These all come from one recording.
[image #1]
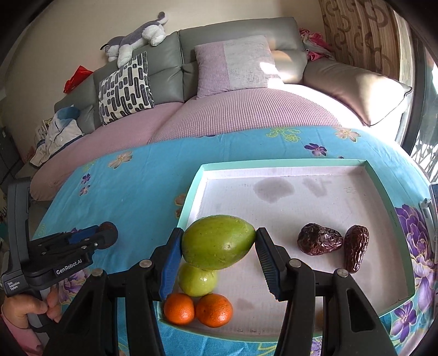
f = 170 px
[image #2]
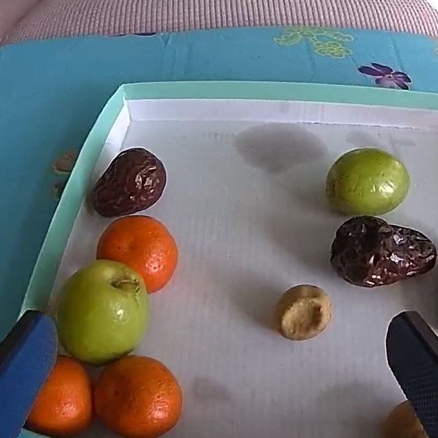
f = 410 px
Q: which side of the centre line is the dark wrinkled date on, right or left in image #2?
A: Left
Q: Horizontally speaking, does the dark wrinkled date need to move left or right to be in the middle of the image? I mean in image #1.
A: Left
